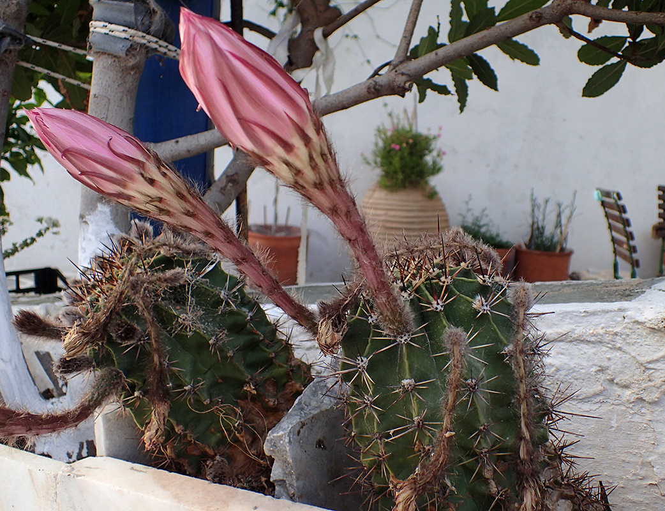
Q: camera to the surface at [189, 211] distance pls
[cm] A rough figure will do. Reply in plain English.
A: That's 47 cm.
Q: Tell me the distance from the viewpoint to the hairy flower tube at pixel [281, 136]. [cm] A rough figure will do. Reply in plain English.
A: Roughly 41 cm from the viewpoint.
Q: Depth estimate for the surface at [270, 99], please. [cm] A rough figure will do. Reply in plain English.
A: About 41 cm from the camera.
